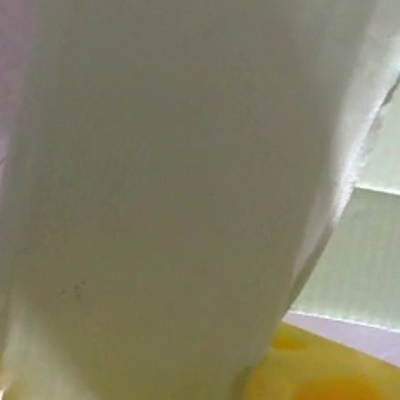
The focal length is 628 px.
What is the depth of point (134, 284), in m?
0.069
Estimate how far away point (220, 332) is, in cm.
6.9
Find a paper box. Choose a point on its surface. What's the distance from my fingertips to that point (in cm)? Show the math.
Where the fingertips would meet: pixel (120, 350), depth ~ 9.3 cm
Paper box: pixel (204, 96), depth ~ 6.3 cm
Forward = object depth - fingertip depth = 6.3 - 9.3 = -3.0 cm
Right of the fingertips ~ 0.8 cm
Down from the fingertips ~ -3.7 cm
Distance = sqrt(forward**2 + right**2 + down**2) = sqrt((-3.0)**2 + 0.8**2 + (-3.7)**2) = 4.8 cm
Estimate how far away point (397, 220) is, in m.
0.174
